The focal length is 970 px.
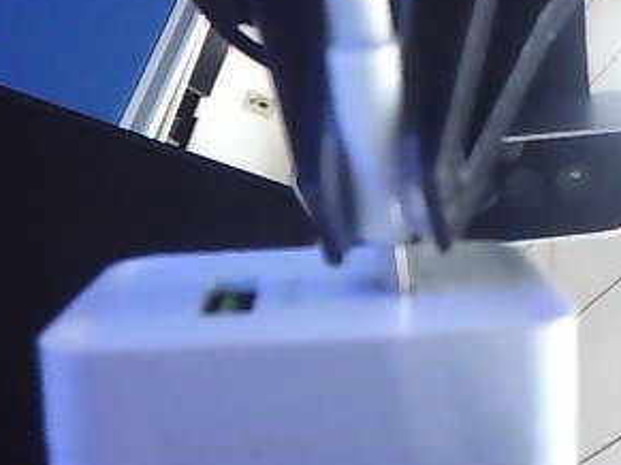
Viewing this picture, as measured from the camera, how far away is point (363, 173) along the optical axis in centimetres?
9.1

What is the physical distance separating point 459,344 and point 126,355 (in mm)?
27

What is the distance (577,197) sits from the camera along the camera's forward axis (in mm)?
189

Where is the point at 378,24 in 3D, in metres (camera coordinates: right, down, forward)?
(0.006, -0.019, 0.088)

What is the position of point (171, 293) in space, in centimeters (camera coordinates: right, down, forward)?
(-1.3, 0.6, 9.5)

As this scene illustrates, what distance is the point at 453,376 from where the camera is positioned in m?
0.084

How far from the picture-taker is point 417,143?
0.308 feet

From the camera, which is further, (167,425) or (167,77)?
(167,77)

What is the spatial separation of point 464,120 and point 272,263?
0.024m

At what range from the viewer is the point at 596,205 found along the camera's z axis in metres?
0.189

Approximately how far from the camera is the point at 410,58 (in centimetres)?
9.5

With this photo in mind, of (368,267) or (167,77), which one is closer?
(368,267)

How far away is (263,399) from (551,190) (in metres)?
0.118

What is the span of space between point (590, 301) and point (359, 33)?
3548 millimetres

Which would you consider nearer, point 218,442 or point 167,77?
point 218,442

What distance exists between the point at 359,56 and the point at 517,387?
0.107 ft

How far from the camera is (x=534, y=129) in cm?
18.7

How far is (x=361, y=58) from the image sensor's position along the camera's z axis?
3.46 inches

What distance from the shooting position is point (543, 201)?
19.0cm

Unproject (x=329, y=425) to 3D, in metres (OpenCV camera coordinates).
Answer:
(0.002, 0.017, 0.086)
